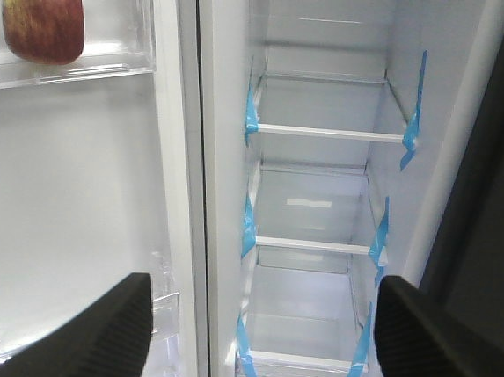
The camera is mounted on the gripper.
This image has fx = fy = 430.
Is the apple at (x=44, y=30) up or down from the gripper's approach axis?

Up

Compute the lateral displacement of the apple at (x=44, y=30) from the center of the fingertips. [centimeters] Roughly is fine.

18cm left

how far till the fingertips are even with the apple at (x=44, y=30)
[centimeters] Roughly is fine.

Approx. 27cm

